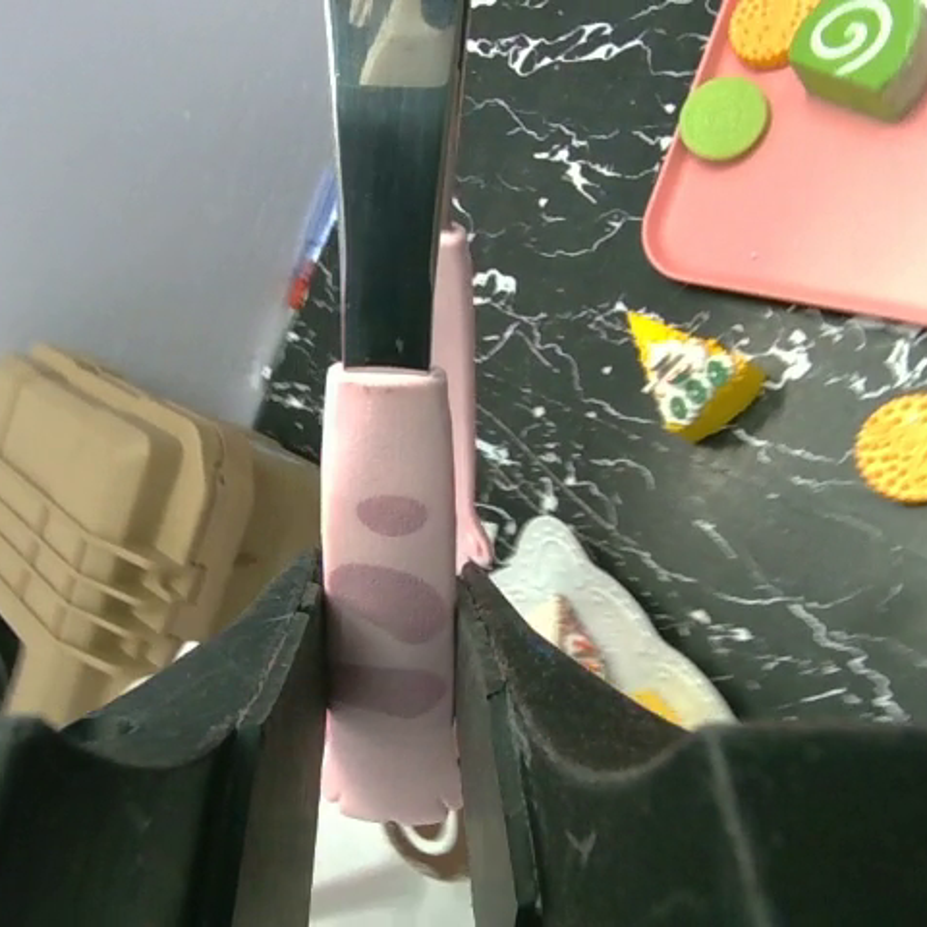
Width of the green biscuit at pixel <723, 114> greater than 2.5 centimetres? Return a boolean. true
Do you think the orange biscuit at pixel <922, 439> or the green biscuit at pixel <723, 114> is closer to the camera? the orange biscuit
